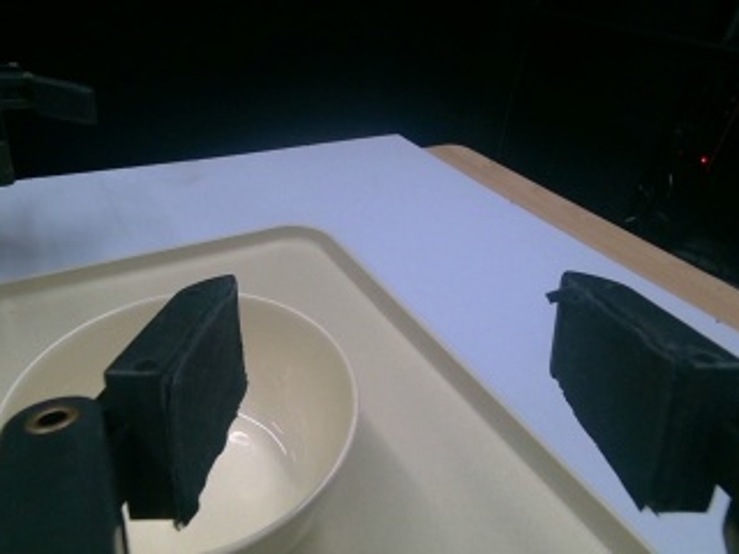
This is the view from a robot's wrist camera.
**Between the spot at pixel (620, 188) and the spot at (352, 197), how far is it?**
about 49.4 inches

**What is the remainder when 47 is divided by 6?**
The remainder is 5.

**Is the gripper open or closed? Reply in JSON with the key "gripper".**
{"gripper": "open"}

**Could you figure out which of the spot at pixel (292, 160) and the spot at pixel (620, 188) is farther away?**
the spot at pixel (620, 188)

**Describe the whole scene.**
A cream-coloured bowl sits on a cream tray, which rests on a white surface with a strip of light wood along its edge. Two dark gripper fingers reach into the view, one in front of the bowl and the other off to the right. The background is very dark, with a small red light on the right.

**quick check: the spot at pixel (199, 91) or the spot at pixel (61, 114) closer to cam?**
the spot at pixel (61, 114)

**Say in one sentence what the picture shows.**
The picture shows a robot gripper's two dark fingers above a tray holding an empty-looking cream bowl on a white tabletop.

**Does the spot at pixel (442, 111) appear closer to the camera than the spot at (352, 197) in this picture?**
no

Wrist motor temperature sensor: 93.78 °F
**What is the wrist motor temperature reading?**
93.78 °F

